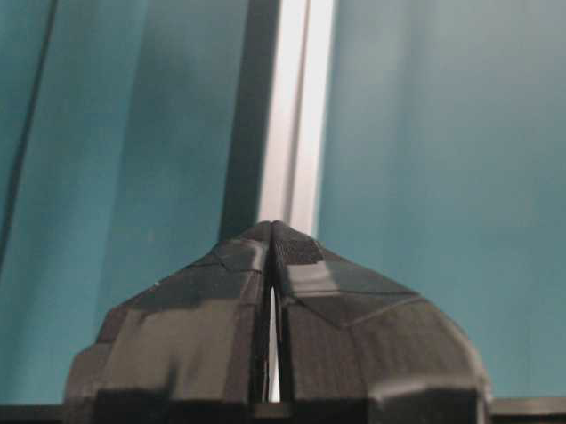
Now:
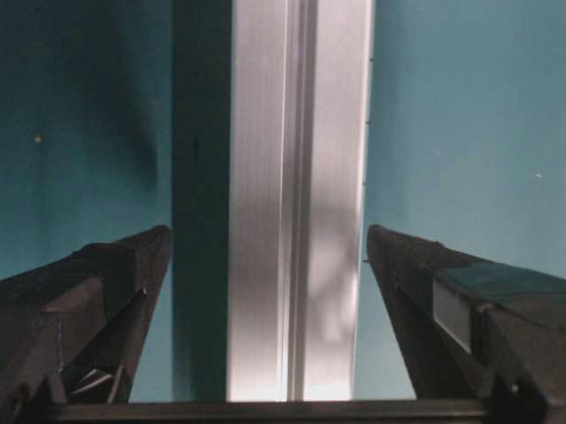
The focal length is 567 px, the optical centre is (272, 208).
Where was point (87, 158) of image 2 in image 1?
[174, 245]
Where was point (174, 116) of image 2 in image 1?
[221, 229]
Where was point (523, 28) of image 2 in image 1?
[393, 205]
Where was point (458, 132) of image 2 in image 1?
[362, 251]
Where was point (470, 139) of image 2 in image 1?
[367, 255]
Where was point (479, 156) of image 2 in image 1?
[372, 263]
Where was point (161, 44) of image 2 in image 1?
[220, 195]
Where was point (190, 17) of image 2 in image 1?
[235, 184]
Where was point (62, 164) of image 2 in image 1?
[161, 247]
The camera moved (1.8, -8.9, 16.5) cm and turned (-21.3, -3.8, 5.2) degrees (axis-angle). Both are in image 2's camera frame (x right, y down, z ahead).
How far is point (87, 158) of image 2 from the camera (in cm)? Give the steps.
Same point in image 1: (174, 245)
Lens distortion: small
Corrected for the turn = (174, 245) rotated by (21.3, 3.8, -5.2) degrees = (203, 37)
Disparity in y = 37 − 158 = -121 px
Pixels from centre = 37 − 208 = -171 px
Depth = (focal length × move down − pixels from centre × move ahead) / disparity = (567 × (-8.9) − (-171) × 16.5) / (-121) = (-5046.3 − (-2821.5)) / (-121) = -2224.8 / (-121) = 18.4 cm
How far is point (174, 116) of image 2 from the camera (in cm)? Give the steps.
Same point in image 1: (221, 229)
Lens distortion: small
Corrected for the turn = (221, 229) rotated by (21.3, 3.8, -5.2) degrees = (250, 15)
Disparity in y = 15 − 116 = -101 px
Pixels from centre = 15 − 208 = -193 px
Depth = (focal length × move down − pixels from centre × move ahead) / disparity = (567 × (-8.9) − (-193) × 16.5) / (-101) = (-5046.3 − (-3184.5)) / (-101) = -1861.8 / (-101) = 18.4 cm
